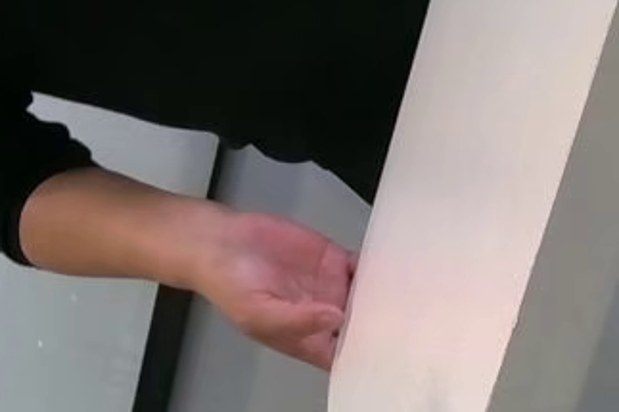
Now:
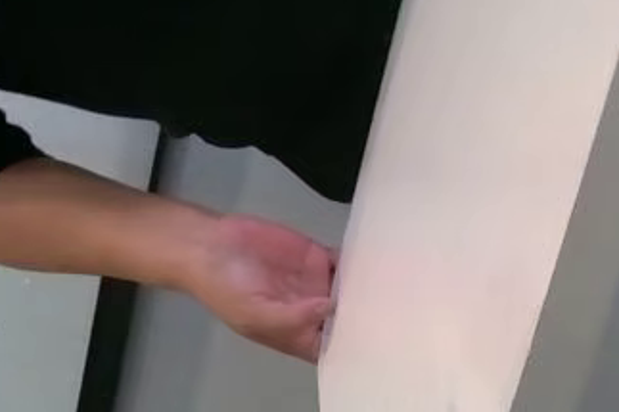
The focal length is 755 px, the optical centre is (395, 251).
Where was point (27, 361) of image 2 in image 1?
[84, 375]
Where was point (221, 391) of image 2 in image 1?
[269, 409]
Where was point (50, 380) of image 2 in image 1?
[105, 394]
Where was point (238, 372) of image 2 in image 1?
[286, 391]
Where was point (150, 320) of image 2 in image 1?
[202, 338]
